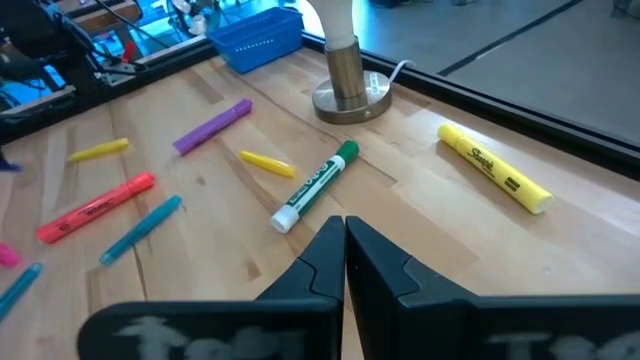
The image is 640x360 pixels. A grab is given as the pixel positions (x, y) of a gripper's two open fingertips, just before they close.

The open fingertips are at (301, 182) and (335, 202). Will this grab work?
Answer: Yes

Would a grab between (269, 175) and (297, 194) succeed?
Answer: No

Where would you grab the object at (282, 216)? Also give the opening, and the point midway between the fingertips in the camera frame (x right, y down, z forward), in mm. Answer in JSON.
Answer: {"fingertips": [[300, 178], [345, 196]], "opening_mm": 55, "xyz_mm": [4, 9, 310]}

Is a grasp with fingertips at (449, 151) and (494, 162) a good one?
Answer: No

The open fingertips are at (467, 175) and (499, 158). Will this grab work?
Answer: Yes

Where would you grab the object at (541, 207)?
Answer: [[463, 182], [514, 160]]

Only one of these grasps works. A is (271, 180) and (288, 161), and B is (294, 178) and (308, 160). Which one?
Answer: A

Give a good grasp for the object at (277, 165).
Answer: [[257, 174], [276, 157]]

